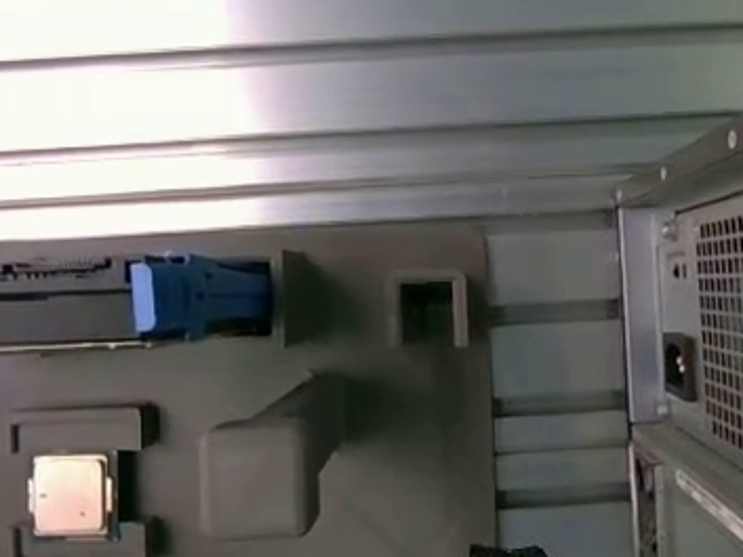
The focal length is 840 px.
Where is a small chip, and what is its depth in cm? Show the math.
Pixel: (70, 484)
Edges: (30, 496), (112, 496)
Apparent size = 112 - 30 = 82 px
Physical size ≈ 3.3 cm
Depth = focal length × physical size / apparent size = 840 × 3.3 / 82 = 33.8 cm
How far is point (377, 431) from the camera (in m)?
0.354
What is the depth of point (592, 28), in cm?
36.6
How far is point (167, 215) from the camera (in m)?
0.361
